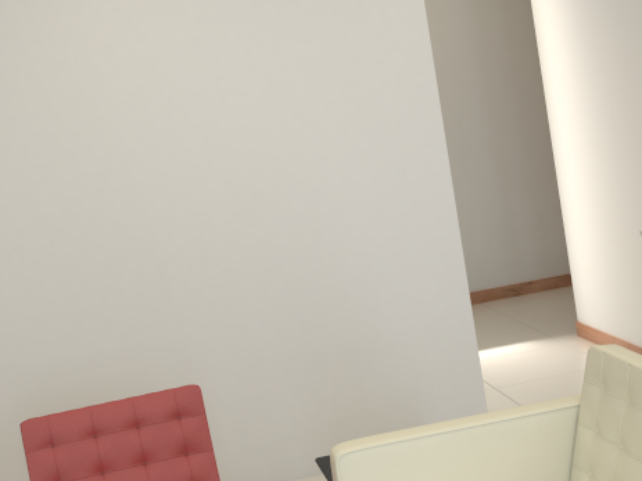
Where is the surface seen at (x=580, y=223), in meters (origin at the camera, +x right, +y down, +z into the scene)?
(1.59, -0.10, 7.68)

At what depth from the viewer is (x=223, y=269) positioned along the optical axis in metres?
5.83

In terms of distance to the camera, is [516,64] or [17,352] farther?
[516,64]

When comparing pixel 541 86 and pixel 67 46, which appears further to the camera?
pixel 541 86

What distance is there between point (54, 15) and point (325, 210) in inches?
61.4

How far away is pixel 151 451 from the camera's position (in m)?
4.60

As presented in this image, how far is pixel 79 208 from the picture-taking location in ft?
18.6

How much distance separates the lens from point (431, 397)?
239 inches

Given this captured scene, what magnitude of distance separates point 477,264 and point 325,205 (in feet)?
13.0

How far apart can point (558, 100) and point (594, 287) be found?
1.17m

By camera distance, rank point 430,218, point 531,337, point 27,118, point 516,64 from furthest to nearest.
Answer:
point 516,64
point 531,337
point 430,218
point 27,118

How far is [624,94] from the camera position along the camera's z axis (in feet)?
22.0

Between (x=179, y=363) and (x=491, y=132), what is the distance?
446cm

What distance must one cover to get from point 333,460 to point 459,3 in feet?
20.4

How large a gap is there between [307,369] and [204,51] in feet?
5.24

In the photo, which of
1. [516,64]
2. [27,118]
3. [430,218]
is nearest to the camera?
[27,118]

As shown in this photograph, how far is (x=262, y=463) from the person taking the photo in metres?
5.95

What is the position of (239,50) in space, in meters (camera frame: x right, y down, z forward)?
(-0.39, -0.89, 5.74)

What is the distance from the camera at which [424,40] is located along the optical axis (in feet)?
19.3

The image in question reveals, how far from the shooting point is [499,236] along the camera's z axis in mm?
9651

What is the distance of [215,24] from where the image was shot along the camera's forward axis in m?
5.71

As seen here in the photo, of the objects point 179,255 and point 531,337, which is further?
point 531,337

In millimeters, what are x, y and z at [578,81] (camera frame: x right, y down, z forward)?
(1504, -934, 7276)
